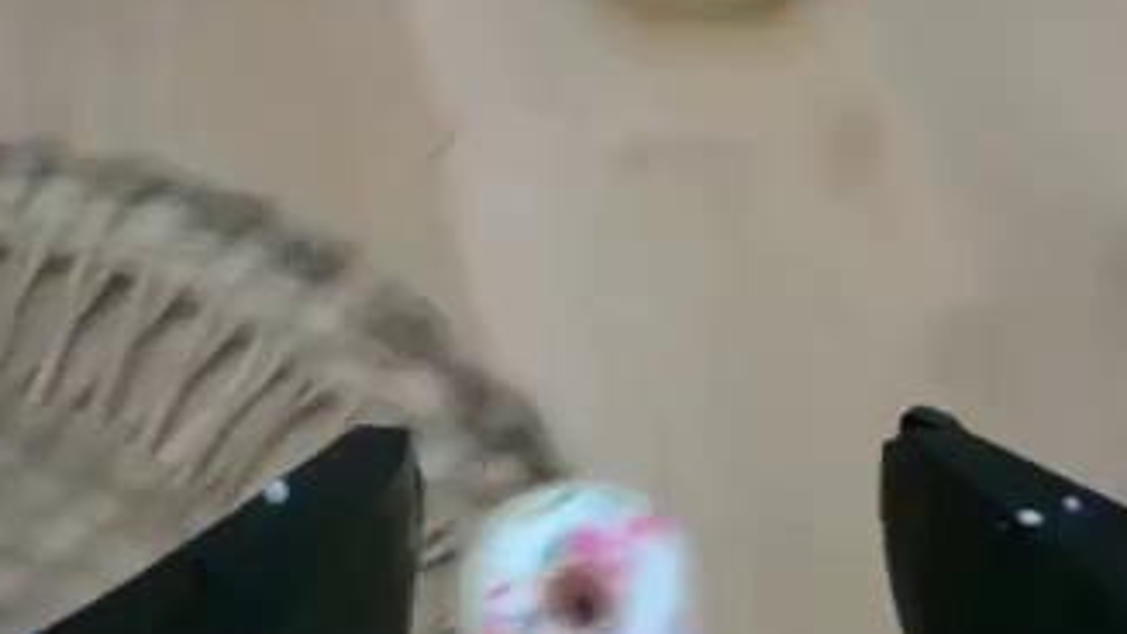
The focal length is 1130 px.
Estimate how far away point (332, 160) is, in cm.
29.2
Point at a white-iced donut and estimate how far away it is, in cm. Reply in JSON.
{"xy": [580, 587], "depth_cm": 21.4}
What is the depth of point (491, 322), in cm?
27.1
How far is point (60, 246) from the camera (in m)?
0.27
